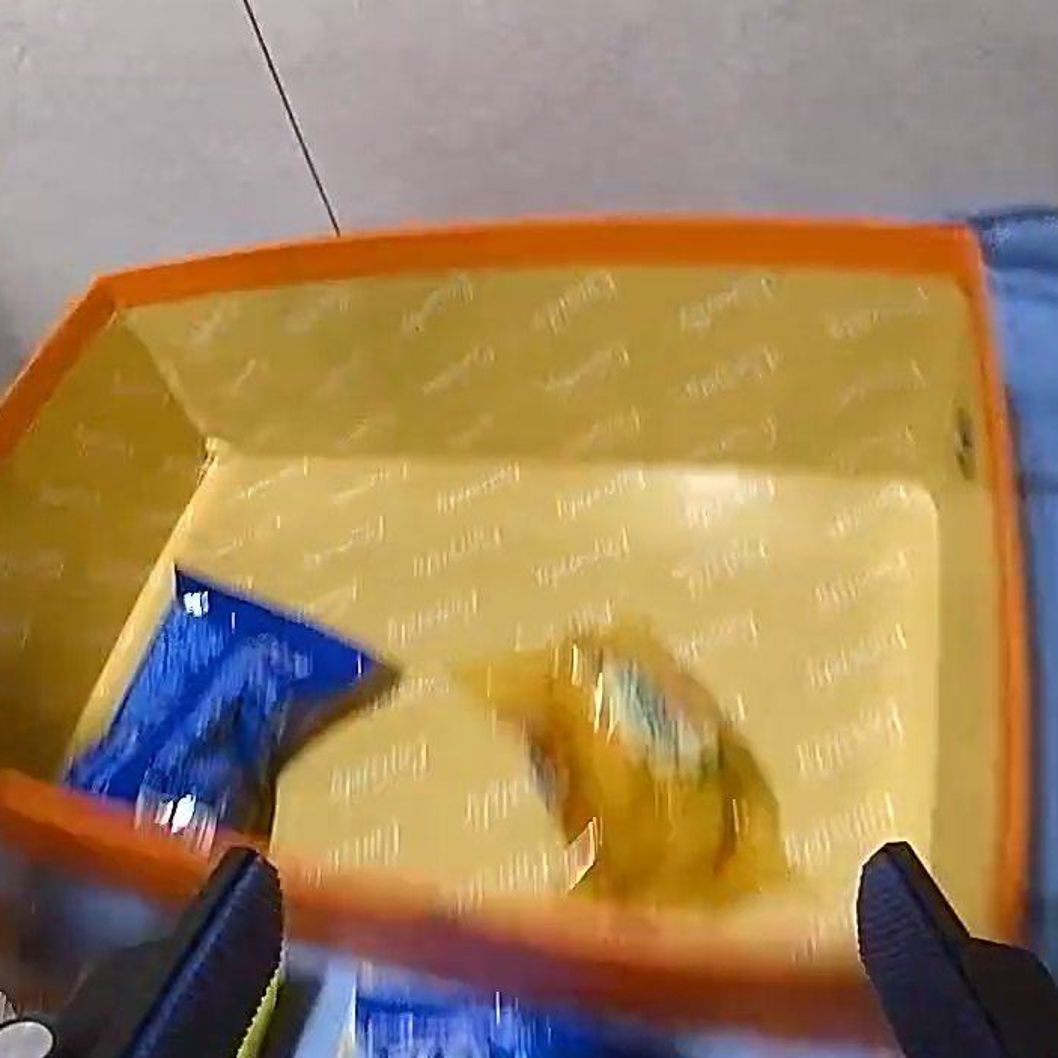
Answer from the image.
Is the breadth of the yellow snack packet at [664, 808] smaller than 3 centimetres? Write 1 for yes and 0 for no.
0
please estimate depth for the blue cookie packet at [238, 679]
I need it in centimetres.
About 30.3 centimetres.
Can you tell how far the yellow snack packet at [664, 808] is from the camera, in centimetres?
Looks like 25.0 centimetres.
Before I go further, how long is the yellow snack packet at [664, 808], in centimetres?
9.0 centimetres end to end.
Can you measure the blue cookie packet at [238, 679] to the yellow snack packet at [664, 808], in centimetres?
They're about 15.3 centimetres apart.
